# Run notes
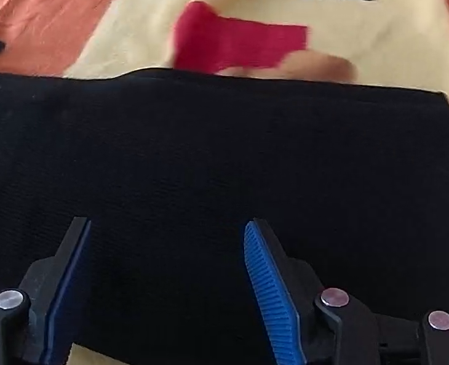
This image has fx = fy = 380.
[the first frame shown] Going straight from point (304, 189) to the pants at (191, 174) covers 0.043 m.
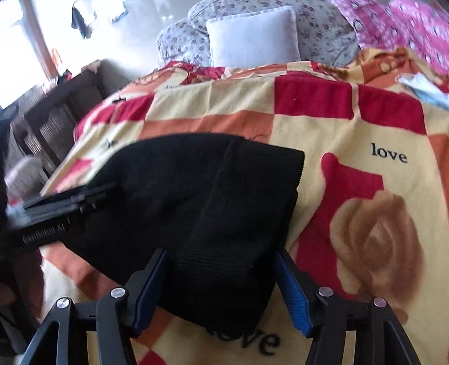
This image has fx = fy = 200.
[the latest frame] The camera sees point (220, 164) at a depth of 0.148 m.
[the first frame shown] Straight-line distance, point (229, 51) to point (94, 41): 0.093 m.
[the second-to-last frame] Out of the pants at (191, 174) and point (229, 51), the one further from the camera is point (229, 51).
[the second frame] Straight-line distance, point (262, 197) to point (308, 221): 0.056 m.
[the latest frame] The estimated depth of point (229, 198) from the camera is 0.131 m.
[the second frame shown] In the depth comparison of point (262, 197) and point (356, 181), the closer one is point (262, 197).
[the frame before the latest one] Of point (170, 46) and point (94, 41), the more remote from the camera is point (94, 41).
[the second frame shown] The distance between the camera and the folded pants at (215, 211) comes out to 0.128 m.
